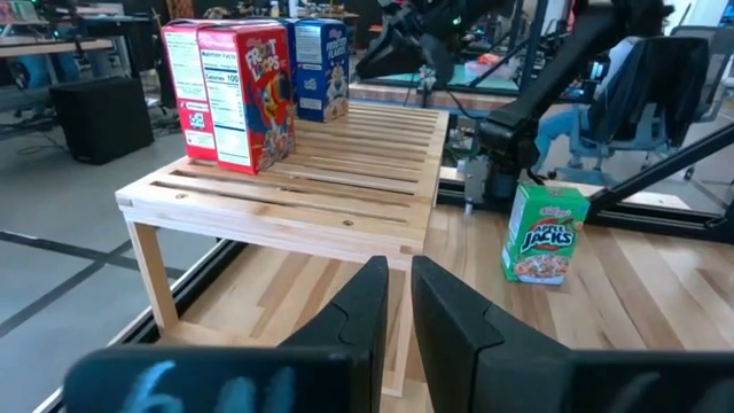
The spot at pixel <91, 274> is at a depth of one hundred seventy-seven centimetres.
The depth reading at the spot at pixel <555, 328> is forty-two centimetres.
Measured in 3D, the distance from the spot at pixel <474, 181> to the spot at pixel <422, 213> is forty-five centimetres.
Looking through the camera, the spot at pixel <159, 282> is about thirty-five centimetres away.
